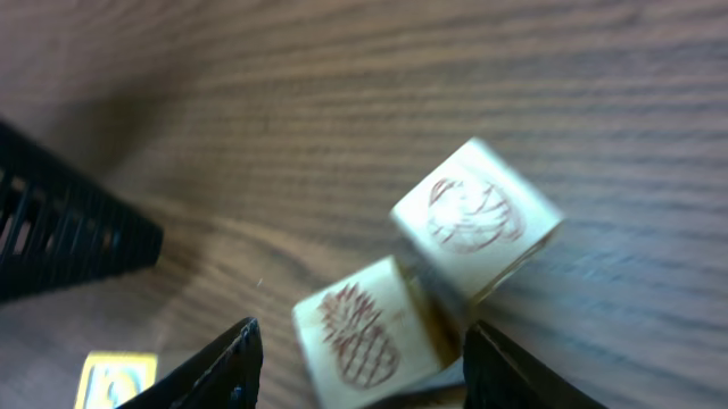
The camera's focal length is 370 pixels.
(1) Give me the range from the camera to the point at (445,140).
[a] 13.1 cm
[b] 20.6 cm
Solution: a
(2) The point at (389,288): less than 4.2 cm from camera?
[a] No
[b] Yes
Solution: a
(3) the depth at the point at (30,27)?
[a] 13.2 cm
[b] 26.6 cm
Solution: b
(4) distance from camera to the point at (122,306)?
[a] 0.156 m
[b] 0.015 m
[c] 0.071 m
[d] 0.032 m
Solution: a
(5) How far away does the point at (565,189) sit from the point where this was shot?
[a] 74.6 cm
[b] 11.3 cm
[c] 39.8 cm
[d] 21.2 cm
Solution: b
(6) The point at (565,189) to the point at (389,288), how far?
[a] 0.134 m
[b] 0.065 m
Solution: b
